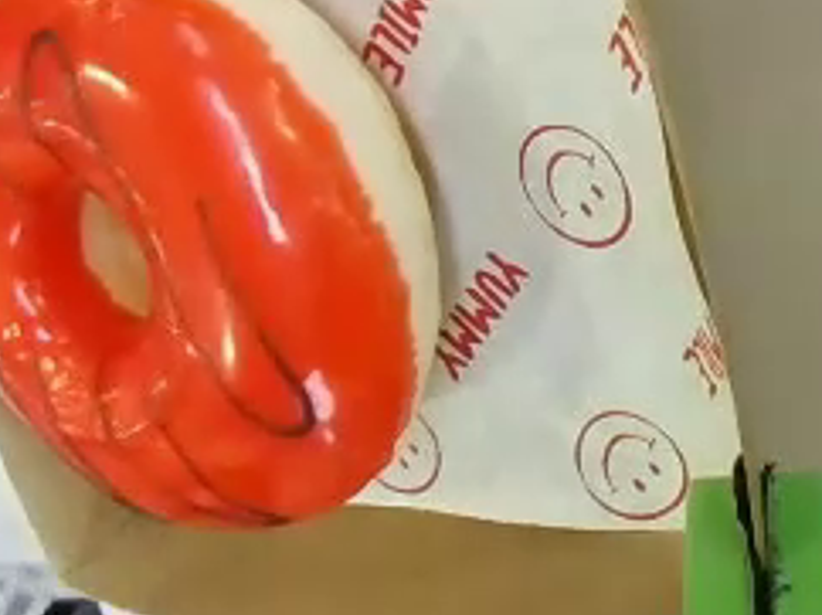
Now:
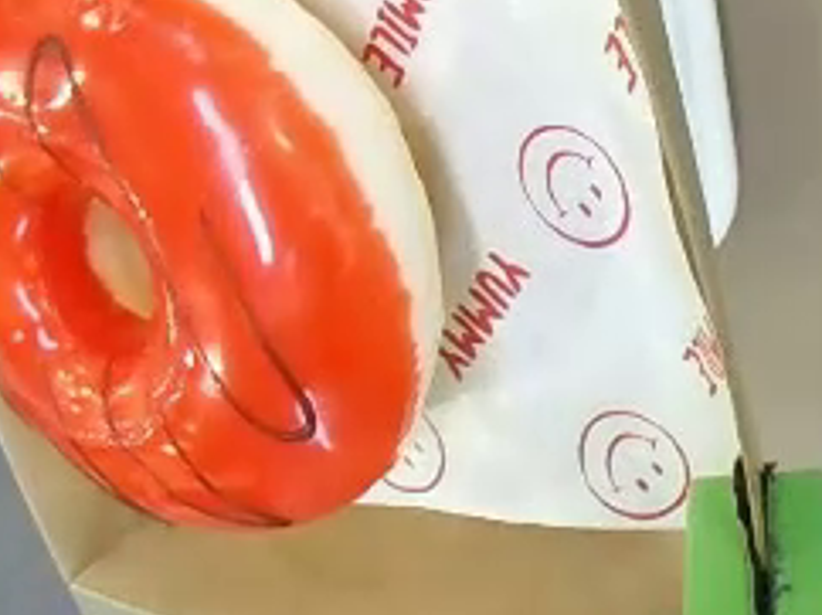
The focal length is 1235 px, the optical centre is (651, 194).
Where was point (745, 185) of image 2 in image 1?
hidden
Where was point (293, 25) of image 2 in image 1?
moved
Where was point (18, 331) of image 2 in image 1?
moved
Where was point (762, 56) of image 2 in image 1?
hidden
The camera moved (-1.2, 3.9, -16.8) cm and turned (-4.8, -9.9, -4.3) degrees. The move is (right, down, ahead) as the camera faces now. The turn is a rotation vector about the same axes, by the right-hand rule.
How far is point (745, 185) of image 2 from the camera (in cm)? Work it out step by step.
Match in image 1: hidden, so can't triangulate
Estimated depth ≈ 48.1 cm
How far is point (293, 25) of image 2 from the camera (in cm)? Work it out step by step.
Match in image 1: it moved, so can't triangulate
Estimated depth ≈ 14.7 cm
